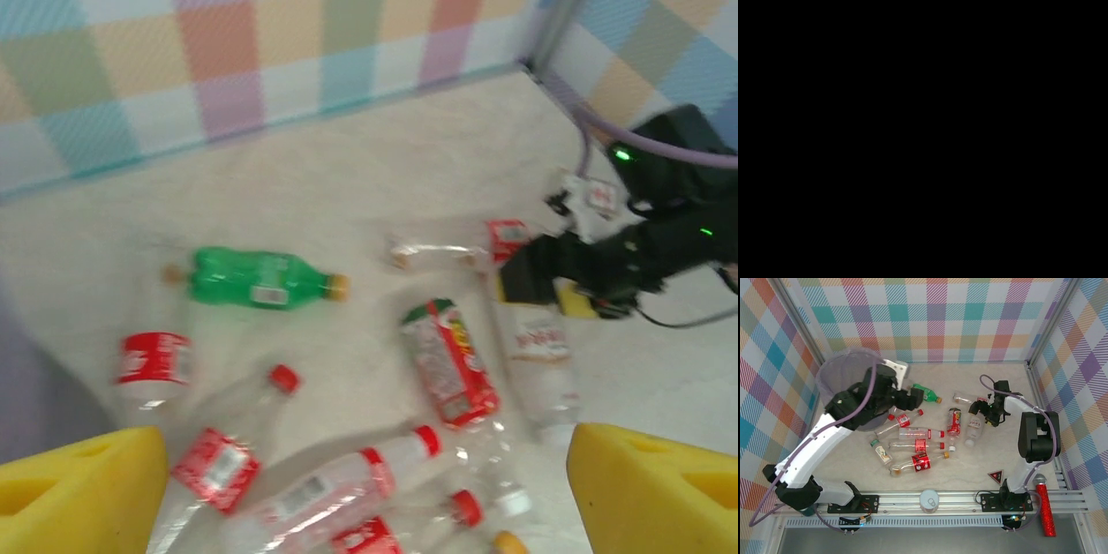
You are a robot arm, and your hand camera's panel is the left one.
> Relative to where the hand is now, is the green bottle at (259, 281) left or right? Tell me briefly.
Left, no doubt.
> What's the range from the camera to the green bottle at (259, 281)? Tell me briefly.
Estimated at 17.9 in.
